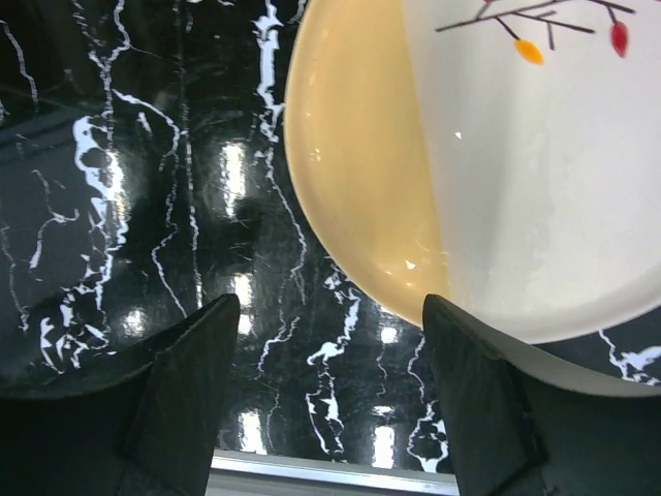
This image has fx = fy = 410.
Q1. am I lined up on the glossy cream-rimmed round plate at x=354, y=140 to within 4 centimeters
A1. yes

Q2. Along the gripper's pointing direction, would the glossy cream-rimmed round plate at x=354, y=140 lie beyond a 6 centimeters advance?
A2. yes

